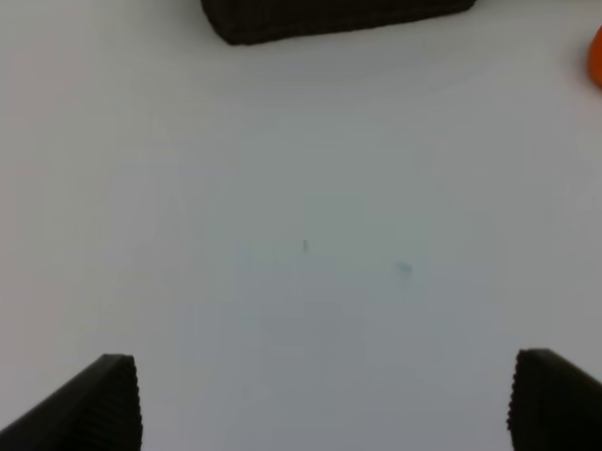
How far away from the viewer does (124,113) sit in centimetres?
47.9

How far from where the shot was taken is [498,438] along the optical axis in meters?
0.37

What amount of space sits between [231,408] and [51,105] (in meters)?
0.28

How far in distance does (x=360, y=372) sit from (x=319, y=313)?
4.8 centimetres

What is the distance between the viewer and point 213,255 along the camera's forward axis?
16.72 inches

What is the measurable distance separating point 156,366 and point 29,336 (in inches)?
3.41

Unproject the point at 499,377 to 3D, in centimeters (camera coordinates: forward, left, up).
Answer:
(38.8, -13.0, -10.0)

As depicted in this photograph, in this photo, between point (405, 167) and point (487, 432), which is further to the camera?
point (405, 167)

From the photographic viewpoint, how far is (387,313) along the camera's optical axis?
0.41m

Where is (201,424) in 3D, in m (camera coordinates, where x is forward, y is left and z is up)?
(0.370, 0.062, -0.123)

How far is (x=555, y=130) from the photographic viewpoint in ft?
1.59

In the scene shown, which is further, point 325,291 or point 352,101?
point 352,101

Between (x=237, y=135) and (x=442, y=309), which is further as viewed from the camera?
(x=237, y=135)

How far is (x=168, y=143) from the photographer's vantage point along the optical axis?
0.47m

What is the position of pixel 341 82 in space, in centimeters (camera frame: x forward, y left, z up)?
(50.2, -3.5, 12.1)

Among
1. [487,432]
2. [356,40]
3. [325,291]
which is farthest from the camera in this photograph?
[356,40]

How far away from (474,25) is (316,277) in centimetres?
28.5

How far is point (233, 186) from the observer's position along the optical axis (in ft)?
1.48

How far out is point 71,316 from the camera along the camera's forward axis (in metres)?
0.40

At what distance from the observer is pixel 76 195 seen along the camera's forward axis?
1.458ft

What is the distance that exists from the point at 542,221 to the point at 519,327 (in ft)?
0.29

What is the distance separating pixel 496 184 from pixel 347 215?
0.393 feet

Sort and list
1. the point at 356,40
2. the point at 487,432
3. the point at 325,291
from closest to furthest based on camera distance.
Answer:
the point at 487,432 < the point at 325,291 < the point at 356,40
